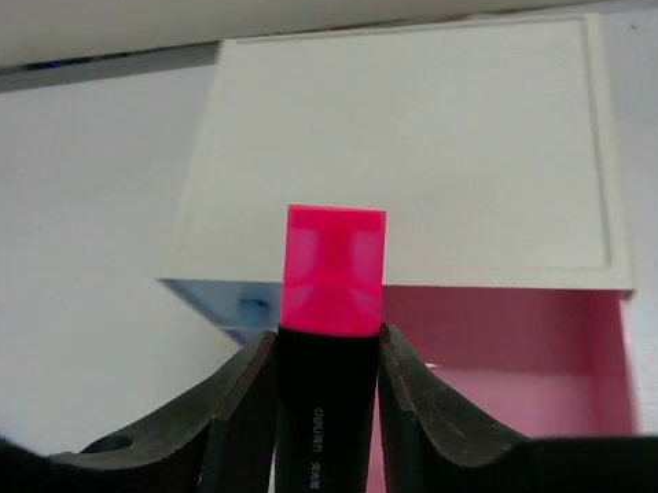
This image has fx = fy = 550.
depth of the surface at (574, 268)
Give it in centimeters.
Approximately 23.5 cm
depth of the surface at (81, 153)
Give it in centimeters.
Approximately 56.8 cm
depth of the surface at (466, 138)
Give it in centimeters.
Approximately 27.9 cm
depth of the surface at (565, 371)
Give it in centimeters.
Approximately 28.3 cm
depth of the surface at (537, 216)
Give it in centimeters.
Approximately 25.1 cm
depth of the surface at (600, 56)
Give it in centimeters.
Approximately 28.5 cm
